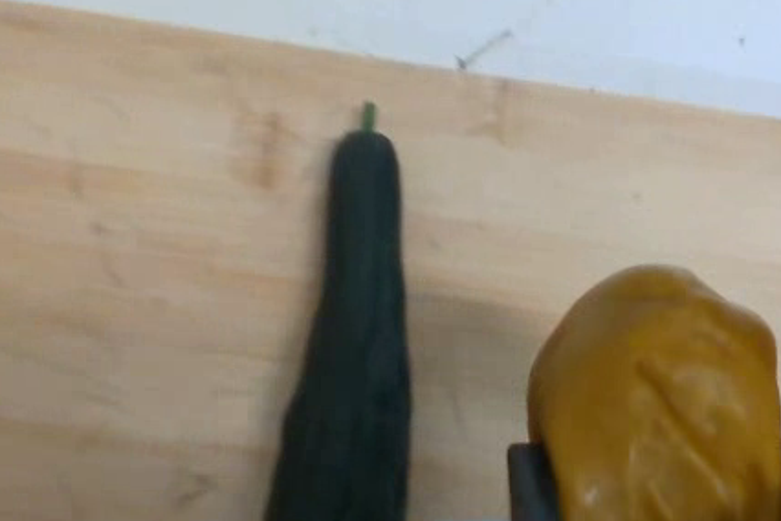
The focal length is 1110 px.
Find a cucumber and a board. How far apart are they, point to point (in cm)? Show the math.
Cucumber: at (341, 468), depth ≈ 27.2 cm
Board: at (109, 178), depth ≈ 30.6 cm
Gap across the image ≈ 10.2 cm
Depth gap = 30.6 - 27.2 = 3.4 cm
Total distance = √(gap across the image² + depth gap²) = √(10.2² + 3.4²) = 10.8 cm
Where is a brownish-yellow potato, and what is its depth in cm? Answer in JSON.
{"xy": [651, 393], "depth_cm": 18.4}
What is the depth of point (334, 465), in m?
0.272
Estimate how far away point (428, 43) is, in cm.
33.8
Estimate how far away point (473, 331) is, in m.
0.307
